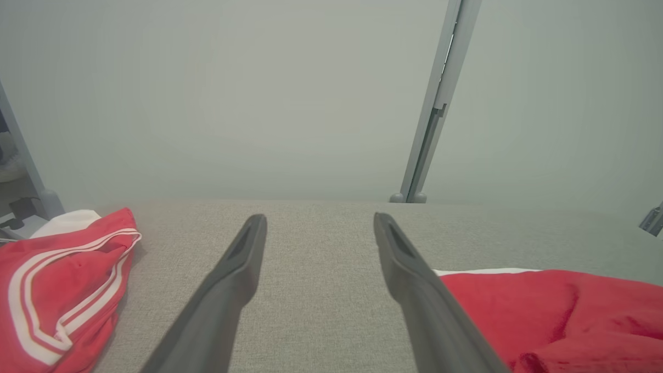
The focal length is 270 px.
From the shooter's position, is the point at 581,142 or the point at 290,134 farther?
the point at 581,142

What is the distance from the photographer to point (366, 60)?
0.631 metres

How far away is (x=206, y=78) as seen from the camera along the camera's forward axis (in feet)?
1.962

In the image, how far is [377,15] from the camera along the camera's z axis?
0.592m

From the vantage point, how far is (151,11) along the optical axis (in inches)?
20.72

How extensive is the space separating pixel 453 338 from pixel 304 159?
68.0cm

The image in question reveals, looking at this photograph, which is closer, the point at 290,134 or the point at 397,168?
the point at 290,134

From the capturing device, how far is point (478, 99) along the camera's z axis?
71.1 centimetres

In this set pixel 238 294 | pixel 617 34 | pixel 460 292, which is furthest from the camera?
pixel 617 34

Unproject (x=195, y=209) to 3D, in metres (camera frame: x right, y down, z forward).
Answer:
(-0.220, 0.037, 0.428)

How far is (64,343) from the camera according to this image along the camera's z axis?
0.185m

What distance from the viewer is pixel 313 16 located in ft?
1.889

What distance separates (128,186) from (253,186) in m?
0.323

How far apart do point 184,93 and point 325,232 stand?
0.476 metres

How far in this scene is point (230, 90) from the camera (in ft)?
2.025

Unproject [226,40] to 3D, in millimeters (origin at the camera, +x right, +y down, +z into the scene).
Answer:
(-220, -306, 571)

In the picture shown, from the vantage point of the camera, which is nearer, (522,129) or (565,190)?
(522,129)

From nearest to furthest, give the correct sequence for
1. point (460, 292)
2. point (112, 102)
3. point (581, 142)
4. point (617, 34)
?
point (460, 292) → point (112, 102) → point (617, 34) → point (581, 142)

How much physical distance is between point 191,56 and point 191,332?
2.158 feet

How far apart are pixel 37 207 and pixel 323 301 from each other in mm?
1238

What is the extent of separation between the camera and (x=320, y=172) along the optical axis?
0.745 meters

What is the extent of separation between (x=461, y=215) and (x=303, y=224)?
28.1 cm

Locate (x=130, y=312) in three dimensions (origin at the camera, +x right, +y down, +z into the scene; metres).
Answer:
(-0.196, 0.124, 0.247)
